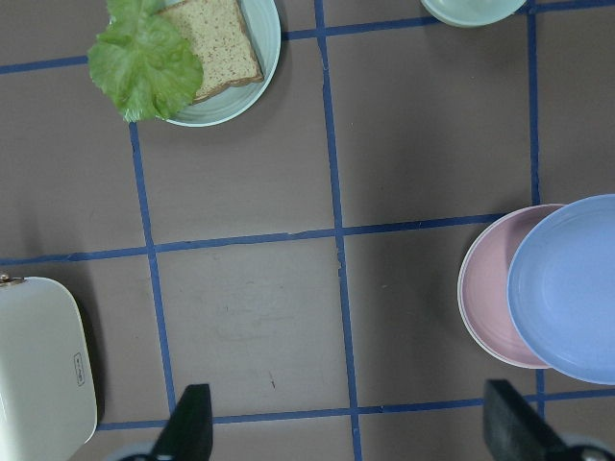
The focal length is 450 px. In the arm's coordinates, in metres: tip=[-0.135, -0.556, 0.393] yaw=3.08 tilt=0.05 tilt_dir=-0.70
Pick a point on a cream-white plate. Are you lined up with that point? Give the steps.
Cream-white plate: pixel (235, 100)
Where the gripper would land: (335, 250)
Error right in the picture ≈ -0.117 m
Error up in the picture ≈ 0.186 m
Picture right, in the arm's axes = (cos(yaw), sin(yaw)) = (cos(3.08), sin(3.08)) = (-0.998, 0.062)
Picture up, in the arm's axes = (-sin(yaw), cos(yaw)) = (-0.062, -0.998)
Move = error right × picture right + error up × picture up = -0.117 × (-0.998, 0.062) + 0.186 × (-0.062, -0.998) = (0.105, -0.193) m
New position = tip + move = (-0.135, -0.556) + (0.105, -0.193) = (-0.030, -0.749) m
Length of the move = √(0.105² + (-0.193)²) = 0.220 m
Lined up (within 0.02 m)? 0.220 ≥ 0.02, so no
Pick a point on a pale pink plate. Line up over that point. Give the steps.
Pale pink plate: pixel (483, 274)
Where the gripper would land: (335, 250)
Error right in the picture ≈ 0.182 m
Error up in the picture ≈ -0.030 m
Picture right, in the arm's axes = (cos(yaw), sin(yaw)) = (cos(3.08), sin(3.08)) = (-0.998, 0.062)
Picture up, in the arm's axes = (-sin(yaw), cos(yaw)) = (-0.062, -0.998)
Move = error right × picture right + error up × picture up = 0.182 × (-0.998, 0.062) + (-0.030) × (-0.062, -0.998) = (-0.180, 0.041) m
New position = tip + move = (-0.135, -0.556) + (-0.180, 0.041) = (-0.315, -0.515) m
Length of the move = √((-0.180)² + 0.041²) = 0.185 m
Already lined up (within 0.02 m)? 0.185 ≥ 0.02, so no
